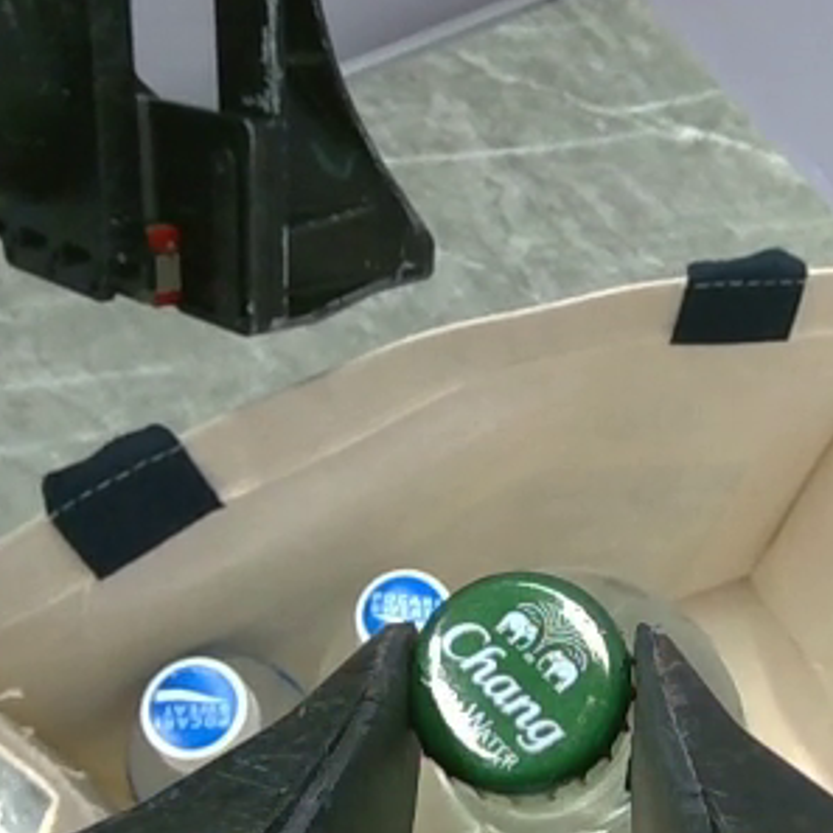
### To slide the bottle cap @ (194, 710) away from the centre of the photo, which side of it should you push on, right or left?
right

### In the camera image, which way should you not move to go from the green cap @ (537, 646) toward the bottle cap @ (194, 710), right or left?
right

### Would an on-camera flash light the green cap @ (537, 646) more strongly than the bottle cap @ (194, 710)?
yes

### If I tell someone to run a cable straight from the camera to one object, which needs less cable, the green cap @ (537, 646) or the bottle cap @ (194, 710)?
the green cap

